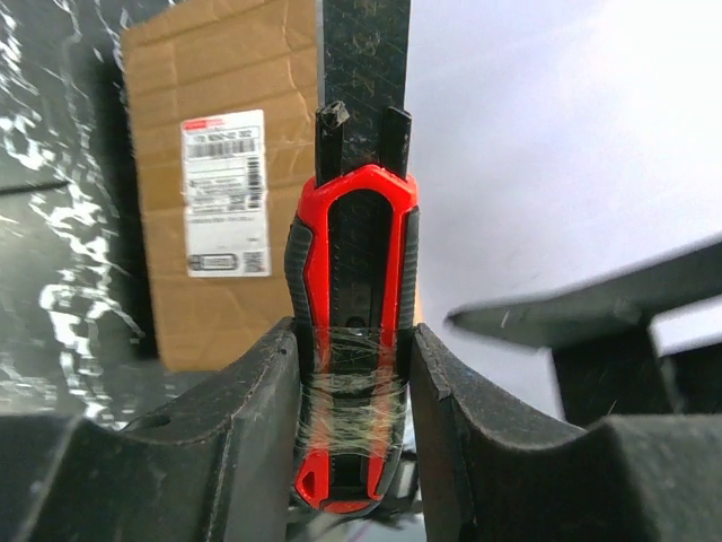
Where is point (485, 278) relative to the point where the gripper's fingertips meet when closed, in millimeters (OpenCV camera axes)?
(198, -8, 617)

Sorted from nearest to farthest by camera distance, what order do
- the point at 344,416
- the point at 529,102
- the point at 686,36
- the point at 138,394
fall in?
the point at 344,416
the point at 138,394
the point at 686,36
the point at 529,102

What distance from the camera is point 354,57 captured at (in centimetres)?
10.5

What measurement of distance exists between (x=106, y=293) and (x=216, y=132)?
6.70 inches

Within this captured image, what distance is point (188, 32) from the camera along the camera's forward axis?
390 millimetres

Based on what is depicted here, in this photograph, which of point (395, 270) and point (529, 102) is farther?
point (529, 102)

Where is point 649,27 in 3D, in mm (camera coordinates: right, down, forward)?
(368, -310, 616)

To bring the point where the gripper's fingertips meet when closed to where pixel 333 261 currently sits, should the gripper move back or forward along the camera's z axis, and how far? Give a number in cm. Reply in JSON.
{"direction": "back", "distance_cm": 2.7}

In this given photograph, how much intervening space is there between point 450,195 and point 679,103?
32.4 cm

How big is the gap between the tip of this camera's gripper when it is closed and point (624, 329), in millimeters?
135

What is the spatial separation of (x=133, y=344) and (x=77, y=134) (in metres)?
0.187

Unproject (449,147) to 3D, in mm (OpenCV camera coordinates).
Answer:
(141, -196, 775)

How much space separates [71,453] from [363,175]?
0.279 feet

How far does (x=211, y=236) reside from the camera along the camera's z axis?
390 millimetres

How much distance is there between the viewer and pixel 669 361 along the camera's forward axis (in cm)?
20.7

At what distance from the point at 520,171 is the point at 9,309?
640mm

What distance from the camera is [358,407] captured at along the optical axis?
13.8cm

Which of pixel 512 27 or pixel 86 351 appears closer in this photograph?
pixel 86 351

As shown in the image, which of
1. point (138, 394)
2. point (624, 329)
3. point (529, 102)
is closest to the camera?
point (624, 329)

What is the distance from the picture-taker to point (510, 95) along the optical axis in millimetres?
717

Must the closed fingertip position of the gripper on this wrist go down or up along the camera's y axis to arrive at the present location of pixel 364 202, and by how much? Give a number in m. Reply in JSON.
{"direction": "up", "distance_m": 0.035}

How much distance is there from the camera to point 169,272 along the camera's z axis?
408 mm

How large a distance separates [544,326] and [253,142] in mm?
261

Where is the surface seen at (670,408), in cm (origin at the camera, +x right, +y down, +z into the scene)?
(12.6, 5.6, 19.5)

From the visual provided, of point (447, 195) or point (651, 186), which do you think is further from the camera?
point (447, 195)

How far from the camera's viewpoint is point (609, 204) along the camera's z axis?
2.173ft

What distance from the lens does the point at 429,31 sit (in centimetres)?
77.3
